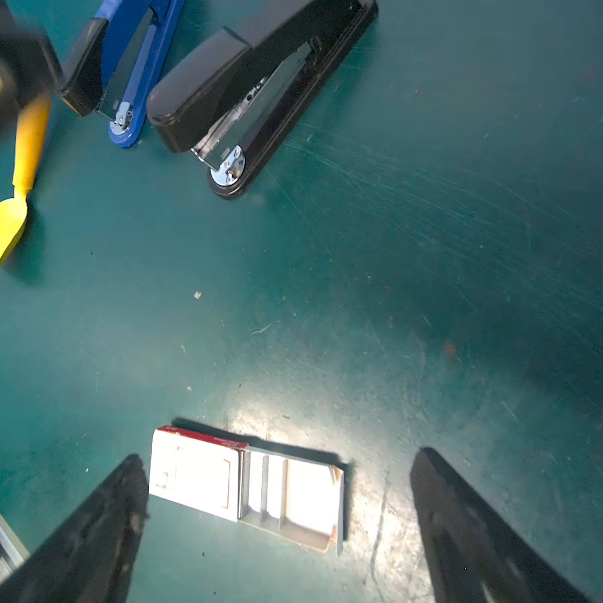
Where in the image can you see the small white box? Don't guess: give "null" if it isn't shown.
=> (246, 490)
hmm, the yellow scoop at (4, 209)... left of my hand or right? Tell me briefly. Don't guess: give "null" if it isn't shown.
=> left
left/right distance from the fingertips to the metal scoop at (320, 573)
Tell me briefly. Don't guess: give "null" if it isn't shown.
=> null
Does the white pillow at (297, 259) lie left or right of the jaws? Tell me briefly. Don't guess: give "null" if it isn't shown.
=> null
